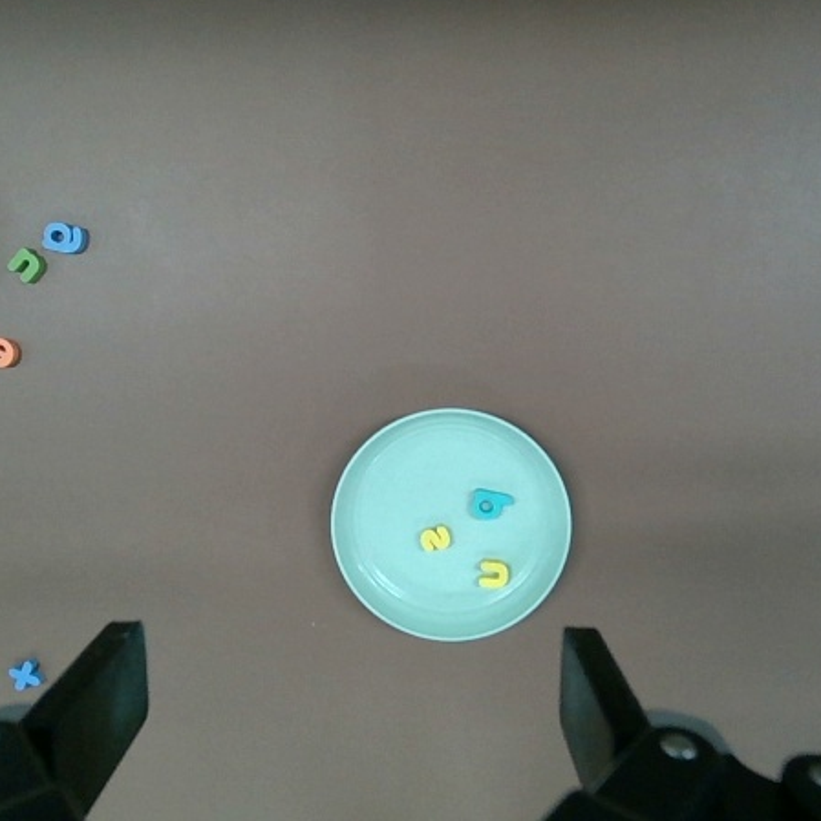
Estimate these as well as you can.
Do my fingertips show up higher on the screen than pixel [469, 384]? no
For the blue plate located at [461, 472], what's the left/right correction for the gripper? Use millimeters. right by 61
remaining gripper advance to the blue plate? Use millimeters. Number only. 432
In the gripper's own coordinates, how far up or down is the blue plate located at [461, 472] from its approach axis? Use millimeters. down by 65
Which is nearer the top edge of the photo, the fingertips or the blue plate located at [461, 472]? the blue plate located at [461, 472]
